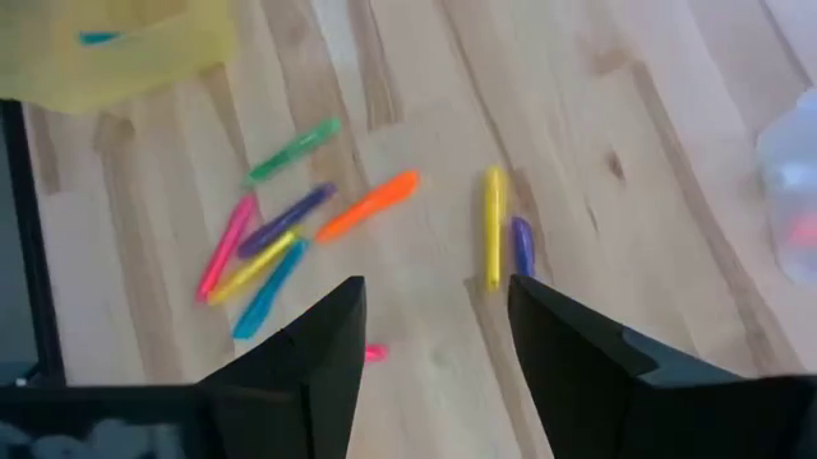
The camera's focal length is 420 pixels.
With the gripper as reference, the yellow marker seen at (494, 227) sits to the right.
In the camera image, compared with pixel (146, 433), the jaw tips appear higher.
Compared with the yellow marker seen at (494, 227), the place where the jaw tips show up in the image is lower.
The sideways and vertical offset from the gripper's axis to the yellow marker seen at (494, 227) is 5.1cm right and 4.7cm down.
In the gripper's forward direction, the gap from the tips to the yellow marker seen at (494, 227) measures 17.8cm.
